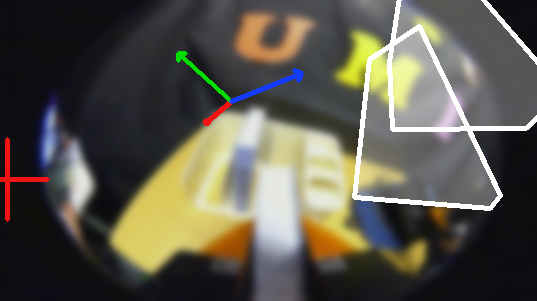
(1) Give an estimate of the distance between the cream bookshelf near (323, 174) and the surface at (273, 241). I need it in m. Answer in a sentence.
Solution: The distance from the cream bookshelf near (323, 174) to the surface at (273, 241) is 0.274 metres.
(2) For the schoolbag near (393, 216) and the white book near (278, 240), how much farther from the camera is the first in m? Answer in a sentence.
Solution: With the white book near (278, 240) set to zero depth, the schoolbag near (393, 216) sits at 0.260 metres.
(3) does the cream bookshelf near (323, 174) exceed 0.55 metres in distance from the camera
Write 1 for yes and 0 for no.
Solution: 0
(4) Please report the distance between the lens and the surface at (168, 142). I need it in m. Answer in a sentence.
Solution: In camera coordinates, the surface at (168, 142) has a depth of 0.771 metres.
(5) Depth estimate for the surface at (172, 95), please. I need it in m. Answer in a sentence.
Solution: Measured from the camera, the surface at (172, 95) is 0.638 metres away.
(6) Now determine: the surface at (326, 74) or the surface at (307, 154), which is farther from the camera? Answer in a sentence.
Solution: Of the surface at (326, 74) and the surface at (307, 154), the one sitting further away is the surface at (326, 74).
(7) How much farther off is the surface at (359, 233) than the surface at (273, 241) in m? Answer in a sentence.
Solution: The depth of the surface at (359, 233) exceeds that of the surface at (273, 241) by 0.255 metres.
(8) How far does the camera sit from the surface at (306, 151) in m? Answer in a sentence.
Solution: The camera's distance to the surface at (306, 151) comes out to 0.371 metres.
